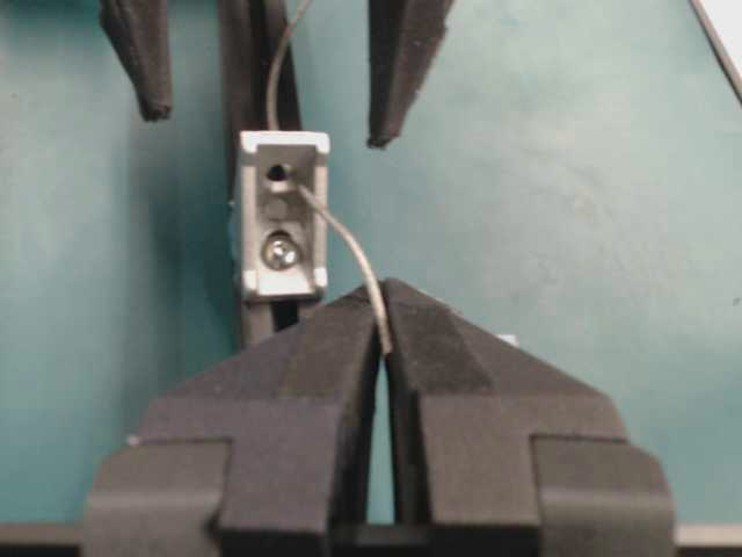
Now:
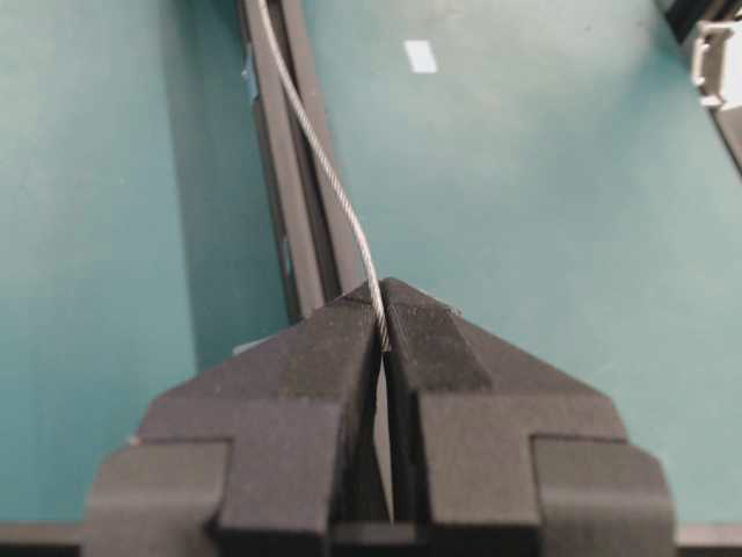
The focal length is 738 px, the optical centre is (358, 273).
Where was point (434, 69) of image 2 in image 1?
hidden
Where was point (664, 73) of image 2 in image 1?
out of view
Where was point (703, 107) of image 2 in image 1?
out of view
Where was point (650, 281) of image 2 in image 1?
out of view
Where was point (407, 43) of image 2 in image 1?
hidden
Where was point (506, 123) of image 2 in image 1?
hidden
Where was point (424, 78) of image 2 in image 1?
hidden
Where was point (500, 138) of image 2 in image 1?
hidden
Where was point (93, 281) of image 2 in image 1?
out of view
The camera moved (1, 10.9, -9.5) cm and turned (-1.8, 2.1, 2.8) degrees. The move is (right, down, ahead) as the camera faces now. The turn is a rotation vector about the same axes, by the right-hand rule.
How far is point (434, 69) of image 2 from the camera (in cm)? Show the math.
Same point in image 1: hidden, so can't triangulate
Depth ≈ 30.9 cm
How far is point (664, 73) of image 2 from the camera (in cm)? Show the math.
Same point in image 1: out of view, so can't triangulate
Depth ≈ 33.7 cm
